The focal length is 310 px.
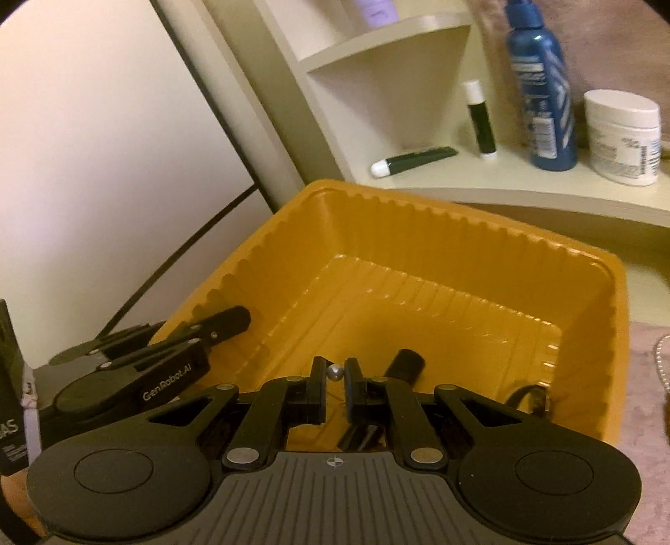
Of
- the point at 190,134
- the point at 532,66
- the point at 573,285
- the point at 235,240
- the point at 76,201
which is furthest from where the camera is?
the point at 235,240

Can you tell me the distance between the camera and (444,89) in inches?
9.43

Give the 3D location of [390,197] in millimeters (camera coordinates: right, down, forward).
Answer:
(43, -70, 231)

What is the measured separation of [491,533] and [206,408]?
0.071 metres

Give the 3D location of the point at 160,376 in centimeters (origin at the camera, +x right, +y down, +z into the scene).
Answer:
(-8.7, 4.4, 13.6)

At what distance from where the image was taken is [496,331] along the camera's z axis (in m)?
0.211

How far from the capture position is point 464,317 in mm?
226

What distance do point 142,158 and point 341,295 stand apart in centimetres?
30.1

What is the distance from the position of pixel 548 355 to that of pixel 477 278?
0.082m

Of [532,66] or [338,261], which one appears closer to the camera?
[532,66]

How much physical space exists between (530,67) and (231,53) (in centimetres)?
34.3

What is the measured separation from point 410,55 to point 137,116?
32.5 centimetres

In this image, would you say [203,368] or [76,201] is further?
[76,201]

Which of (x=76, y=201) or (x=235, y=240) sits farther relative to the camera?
(x=235, y=240)

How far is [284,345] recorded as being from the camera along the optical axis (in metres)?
0.250

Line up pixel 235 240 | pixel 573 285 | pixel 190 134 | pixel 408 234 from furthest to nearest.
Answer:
1. pixel 235 240
2. pixel 190 134
3. pixel 408 234
4. pixel 573 285

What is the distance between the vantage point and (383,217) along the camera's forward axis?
24.1cm

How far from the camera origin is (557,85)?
134mm

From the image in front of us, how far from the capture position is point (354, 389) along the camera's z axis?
93 mm

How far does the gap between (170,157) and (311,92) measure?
227mm

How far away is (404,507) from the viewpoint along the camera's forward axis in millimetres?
42

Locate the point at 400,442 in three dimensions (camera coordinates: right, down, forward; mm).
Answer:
(14, 33, 60)

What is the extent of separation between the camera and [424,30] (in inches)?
5.37
